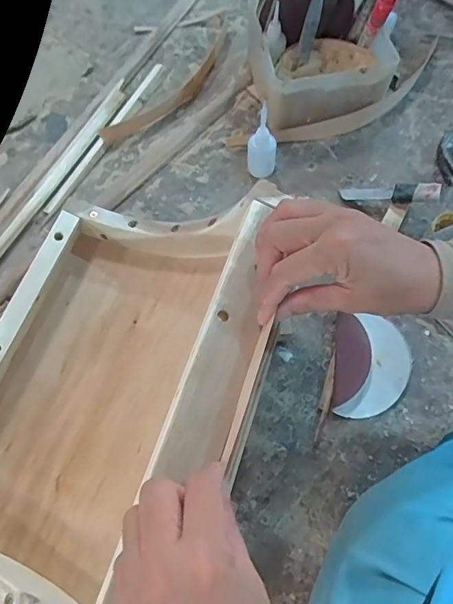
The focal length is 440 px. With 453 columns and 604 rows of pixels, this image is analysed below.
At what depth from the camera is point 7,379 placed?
44.8 centimetres

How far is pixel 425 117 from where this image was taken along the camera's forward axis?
59.3 centimetres

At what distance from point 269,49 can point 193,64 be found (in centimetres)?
14.9

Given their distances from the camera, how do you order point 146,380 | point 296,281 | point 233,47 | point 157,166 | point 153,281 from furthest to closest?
point 233,47, point 157,166, point 153,281, point 146,380, point 296,281

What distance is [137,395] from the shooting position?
1.390ft

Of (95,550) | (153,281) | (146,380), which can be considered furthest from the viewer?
(153,281)

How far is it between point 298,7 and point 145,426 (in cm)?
50.7

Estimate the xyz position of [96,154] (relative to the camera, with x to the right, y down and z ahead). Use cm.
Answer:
(-17.1, -19.4, 57.9)

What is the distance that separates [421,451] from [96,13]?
0.763 metres

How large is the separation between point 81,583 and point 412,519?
0.263m

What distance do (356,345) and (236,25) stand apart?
0.522 m

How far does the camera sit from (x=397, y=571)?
27.9 centimetres

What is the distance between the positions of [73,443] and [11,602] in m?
0.130

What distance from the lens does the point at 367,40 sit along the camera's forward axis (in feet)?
1.820

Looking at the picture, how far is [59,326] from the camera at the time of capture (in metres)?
0.477

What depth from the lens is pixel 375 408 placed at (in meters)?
0.453

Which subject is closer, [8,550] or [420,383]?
[8,550]

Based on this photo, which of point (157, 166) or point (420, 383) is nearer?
point (420, 383)

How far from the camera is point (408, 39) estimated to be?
0.652 metres

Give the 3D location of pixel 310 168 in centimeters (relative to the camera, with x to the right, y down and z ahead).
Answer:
(10.9, -17.3, 57.2)

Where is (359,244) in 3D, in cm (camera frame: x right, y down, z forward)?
(8.1, -3.5, 26.9)

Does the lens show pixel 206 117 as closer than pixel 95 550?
No

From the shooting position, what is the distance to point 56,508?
402 mm
